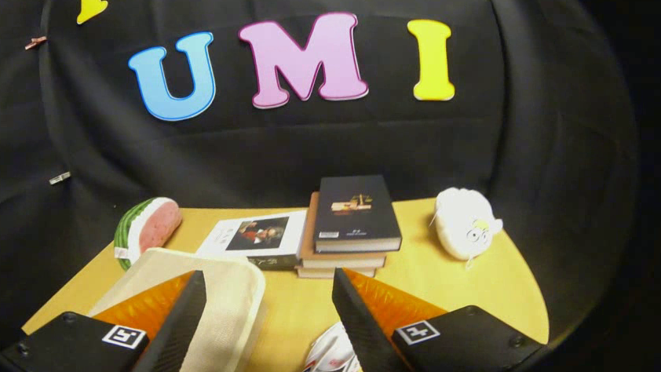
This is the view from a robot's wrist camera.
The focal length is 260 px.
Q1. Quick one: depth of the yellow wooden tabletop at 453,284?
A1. about 466 mm

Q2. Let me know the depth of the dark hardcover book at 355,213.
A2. about 550 mm

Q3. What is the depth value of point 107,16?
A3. about 464 mm

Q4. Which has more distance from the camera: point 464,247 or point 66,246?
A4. point 66,246

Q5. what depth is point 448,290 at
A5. about 454 mm

